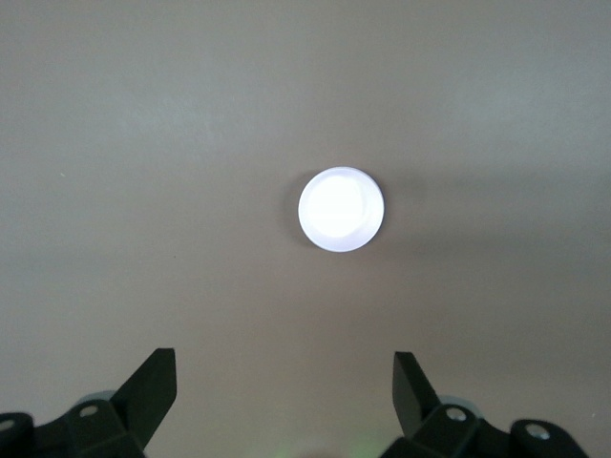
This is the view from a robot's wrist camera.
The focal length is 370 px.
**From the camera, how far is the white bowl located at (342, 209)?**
Approximately 56.1 cm.

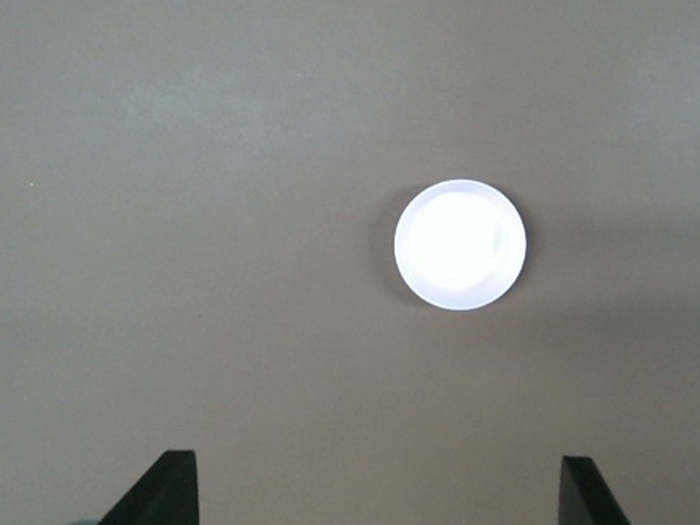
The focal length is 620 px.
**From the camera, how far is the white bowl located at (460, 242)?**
Approximately 59.1 cm.

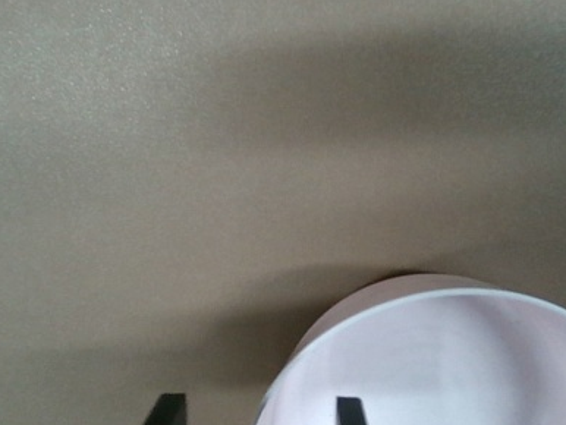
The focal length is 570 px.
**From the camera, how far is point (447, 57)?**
Approximately 17.2 cm.

